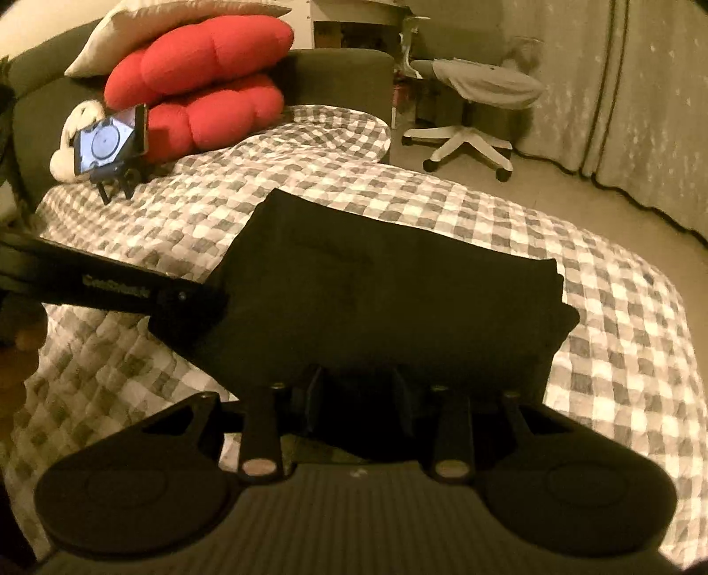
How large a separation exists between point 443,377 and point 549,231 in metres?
0.228

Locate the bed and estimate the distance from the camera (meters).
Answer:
[620,354], 0.178 meters

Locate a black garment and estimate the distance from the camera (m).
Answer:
(390, 292), 0.198 m

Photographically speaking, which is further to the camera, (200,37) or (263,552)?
(200,37)

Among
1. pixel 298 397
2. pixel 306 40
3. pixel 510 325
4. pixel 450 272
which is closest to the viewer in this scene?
pixel 298 397

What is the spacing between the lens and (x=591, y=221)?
3.549 ft

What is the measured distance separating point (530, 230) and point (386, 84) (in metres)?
0.519

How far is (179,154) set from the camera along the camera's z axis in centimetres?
43.6

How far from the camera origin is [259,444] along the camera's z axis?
2.49 inches

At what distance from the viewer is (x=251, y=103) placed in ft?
1.533

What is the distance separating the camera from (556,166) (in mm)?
1432

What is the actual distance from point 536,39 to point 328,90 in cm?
119.5

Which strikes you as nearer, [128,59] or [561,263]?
[561,263]

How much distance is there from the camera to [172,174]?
429 mm

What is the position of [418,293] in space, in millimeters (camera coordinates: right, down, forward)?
(37, 0, 195)

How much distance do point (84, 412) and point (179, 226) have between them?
199 mm

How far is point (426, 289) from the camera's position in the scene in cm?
19.7

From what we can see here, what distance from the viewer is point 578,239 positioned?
27.8 centimetres

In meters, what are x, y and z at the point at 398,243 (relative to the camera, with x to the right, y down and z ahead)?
(0.029, -0.035, 0.225)
